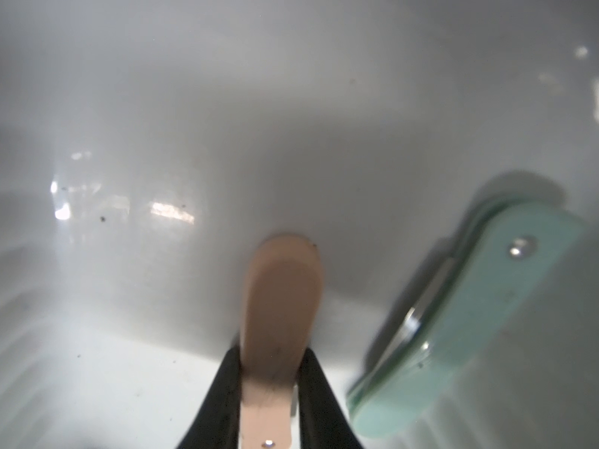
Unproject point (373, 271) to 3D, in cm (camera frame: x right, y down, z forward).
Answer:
(2.1, 1.3, 7.8)

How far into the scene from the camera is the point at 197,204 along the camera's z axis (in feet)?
0.207

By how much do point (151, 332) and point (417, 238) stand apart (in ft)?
0.293

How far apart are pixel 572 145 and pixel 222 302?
97mm

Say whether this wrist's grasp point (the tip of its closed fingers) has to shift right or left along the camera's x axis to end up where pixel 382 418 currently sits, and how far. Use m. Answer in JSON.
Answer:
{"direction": "right", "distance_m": 0.040}

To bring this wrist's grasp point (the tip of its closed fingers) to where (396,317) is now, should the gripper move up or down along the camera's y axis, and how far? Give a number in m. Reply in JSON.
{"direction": "up", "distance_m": 0.021}

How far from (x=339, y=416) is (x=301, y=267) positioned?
36 millimetres

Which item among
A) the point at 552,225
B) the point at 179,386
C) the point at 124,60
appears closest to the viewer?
the point at 124,60

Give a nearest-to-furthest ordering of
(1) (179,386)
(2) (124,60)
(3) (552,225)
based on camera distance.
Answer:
(2) (124,60)
(3) (552,225)
(1) (179,386)

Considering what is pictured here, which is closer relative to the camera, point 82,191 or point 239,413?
point 82,191

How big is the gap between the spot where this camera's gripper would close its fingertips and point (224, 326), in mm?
26

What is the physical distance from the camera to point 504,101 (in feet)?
0.193

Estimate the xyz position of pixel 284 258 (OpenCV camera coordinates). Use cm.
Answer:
(-0.4, 0.8, 6.5)

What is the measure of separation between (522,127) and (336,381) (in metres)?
0.092

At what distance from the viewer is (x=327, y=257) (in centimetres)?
7.5

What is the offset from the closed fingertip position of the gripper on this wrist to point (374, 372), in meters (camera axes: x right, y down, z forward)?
(0.036, 0.001, 0.000)

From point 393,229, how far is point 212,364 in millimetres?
77

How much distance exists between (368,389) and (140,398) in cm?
8.9

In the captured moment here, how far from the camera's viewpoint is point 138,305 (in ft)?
0.250

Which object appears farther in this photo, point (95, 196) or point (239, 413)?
point (239, 413)

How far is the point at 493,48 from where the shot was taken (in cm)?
5.5

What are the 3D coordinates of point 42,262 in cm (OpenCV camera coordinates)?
(-7.2, 1.0, 6.4)

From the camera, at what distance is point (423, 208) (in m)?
0.069

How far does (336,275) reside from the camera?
7.8 centimetres

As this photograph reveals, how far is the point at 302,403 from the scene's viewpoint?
0.255 ft

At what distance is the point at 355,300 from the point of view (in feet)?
0.271

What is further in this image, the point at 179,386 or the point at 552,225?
the point at 179,386
